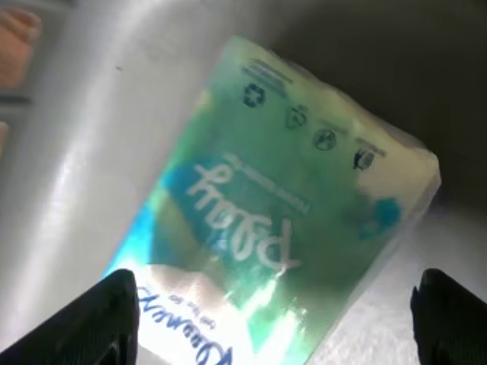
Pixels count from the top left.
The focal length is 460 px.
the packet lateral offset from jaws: Right 5 mm.
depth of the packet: 92 mm.
